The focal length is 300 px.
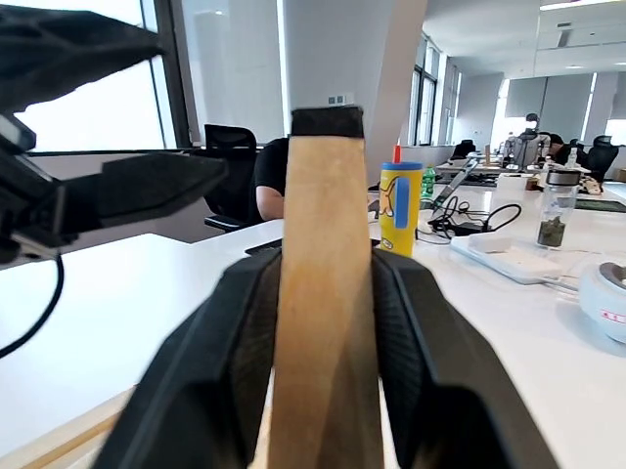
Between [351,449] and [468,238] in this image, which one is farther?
[468,238]

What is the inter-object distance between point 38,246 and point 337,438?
0.450ft

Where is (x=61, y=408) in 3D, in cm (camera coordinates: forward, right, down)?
(28.2, -24.7, 15.4)

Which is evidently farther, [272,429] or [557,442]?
[557,442]

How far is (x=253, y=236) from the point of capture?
0.840m

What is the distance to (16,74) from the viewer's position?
10.2 cm

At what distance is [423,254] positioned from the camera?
0.690 meters

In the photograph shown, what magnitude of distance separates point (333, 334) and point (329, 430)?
2.2 cm

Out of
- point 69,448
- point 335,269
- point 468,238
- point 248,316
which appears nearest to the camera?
point 248,316

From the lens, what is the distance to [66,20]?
4.21 inches

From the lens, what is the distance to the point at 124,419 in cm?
4.6

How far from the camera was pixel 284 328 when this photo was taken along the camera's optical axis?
0.264 ft

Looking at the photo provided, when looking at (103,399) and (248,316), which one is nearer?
(248,316)

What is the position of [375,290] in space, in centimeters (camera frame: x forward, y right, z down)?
(8.5, 1.6, 1.2)

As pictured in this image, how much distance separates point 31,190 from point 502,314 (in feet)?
1.688

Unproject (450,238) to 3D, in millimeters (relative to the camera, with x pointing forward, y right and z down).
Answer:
(792, 351, -24)

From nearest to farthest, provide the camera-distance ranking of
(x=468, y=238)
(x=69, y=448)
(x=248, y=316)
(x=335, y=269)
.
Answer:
(x=248, y=316) < (x=335, y=269) < (x=69, y=448) < (x=468, y=238)

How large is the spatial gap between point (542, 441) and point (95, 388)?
391 millimetres

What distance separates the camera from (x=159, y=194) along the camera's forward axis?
116 mm

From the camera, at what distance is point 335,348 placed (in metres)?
0.078

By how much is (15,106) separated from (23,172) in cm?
2.4

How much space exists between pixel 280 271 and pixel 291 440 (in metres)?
0.043

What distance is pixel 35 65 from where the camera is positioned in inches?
4.09
